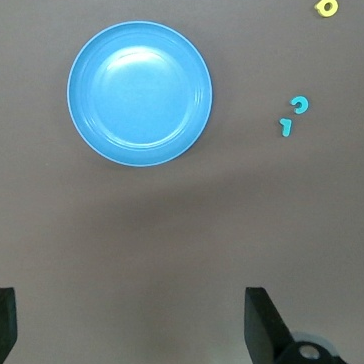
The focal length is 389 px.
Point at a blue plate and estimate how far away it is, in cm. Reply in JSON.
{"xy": [141, 93], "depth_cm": 54.6}
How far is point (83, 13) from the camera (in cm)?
52.8
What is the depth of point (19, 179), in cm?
58.2
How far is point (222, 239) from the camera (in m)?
0.599
